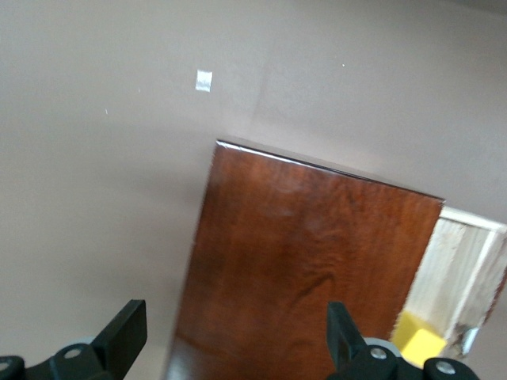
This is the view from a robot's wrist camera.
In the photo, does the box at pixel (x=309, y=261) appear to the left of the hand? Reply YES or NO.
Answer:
NO
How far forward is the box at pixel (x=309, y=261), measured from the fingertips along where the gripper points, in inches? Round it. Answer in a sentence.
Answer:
Along where the gripper points, the separation between its tips and the box at pixel (x=309, y=261) is 7 in.
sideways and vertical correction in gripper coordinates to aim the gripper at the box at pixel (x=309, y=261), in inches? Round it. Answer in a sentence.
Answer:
In the gripper frame, pointing the fingers straight at the box at pixel (x=309, y=261) calls for a shift of 3 in to the right and 1 in down.
